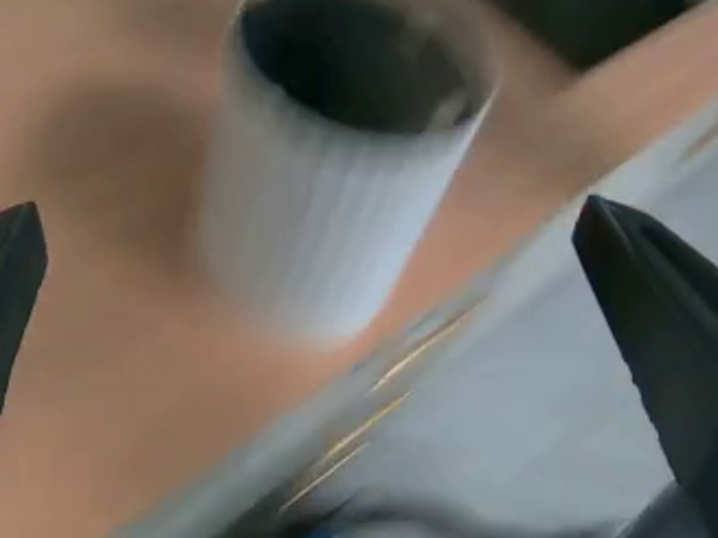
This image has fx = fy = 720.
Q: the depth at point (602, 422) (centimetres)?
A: Somewhere near 148.3 cm.
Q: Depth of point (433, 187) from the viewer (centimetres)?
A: Looks like 39.2 cm.
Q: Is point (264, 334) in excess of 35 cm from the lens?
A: yes
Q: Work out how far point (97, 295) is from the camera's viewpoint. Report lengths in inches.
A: 19.2 in.
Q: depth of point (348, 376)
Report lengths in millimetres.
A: 497 mm, roughly.
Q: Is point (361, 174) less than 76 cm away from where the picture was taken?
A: yes
